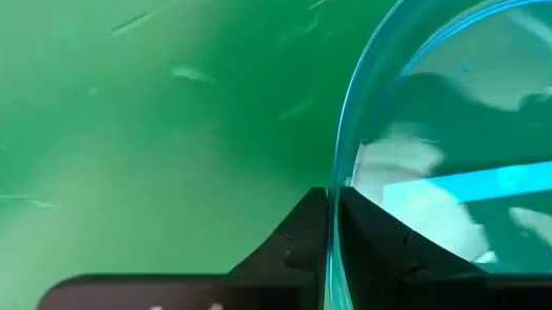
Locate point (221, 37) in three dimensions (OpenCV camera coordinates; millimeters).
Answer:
(-14, -31, 88)

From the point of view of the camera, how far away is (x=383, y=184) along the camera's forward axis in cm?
11.3

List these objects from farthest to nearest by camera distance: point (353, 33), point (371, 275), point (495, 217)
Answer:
point (495, 217)
point (353, 33)
point (371, 275)

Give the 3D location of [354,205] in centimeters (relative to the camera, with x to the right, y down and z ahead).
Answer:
(2.1, 1.3, 8.7)

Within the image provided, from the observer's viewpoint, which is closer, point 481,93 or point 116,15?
point 116,15

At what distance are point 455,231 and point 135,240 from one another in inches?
4.41

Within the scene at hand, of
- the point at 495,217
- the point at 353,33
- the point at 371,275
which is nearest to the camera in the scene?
the point at 371,275

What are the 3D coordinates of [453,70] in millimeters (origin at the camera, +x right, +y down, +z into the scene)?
(57, -27, 103)

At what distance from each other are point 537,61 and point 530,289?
10.2cm

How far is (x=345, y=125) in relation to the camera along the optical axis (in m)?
0.104

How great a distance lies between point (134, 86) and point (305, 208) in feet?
0.182

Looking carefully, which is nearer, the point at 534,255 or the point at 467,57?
the point at 467,57

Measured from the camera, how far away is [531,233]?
125 mm

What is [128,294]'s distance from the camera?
1.44 inches

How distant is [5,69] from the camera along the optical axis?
0.088m

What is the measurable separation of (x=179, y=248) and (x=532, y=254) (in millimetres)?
135

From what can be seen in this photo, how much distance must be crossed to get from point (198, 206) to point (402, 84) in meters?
0.075

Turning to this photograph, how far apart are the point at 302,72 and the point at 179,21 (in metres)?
0.034

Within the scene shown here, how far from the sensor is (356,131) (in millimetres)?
106

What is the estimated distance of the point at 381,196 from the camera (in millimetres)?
115

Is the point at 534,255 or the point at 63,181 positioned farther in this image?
the point at 534,255

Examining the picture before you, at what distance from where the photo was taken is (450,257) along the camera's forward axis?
2.37 inches

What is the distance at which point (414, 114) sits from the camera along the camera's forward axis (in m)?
0.107
